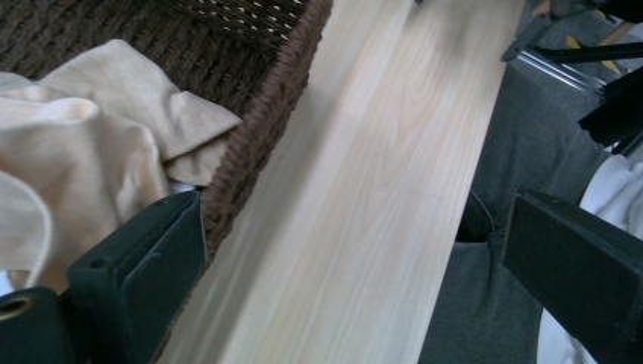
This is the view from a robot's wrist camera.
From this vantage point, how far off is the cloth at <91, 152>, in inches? 6.5 in
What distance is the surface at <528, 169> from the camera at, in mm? 375 mm
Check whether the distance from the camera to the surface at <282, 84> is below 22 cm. Yep
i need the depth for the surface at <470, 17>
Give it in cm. 32.4 cm
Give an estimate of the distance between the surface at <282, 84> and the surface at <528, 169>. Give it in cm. 34.9 cm
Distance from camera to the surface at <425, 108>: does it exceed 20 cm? Yep
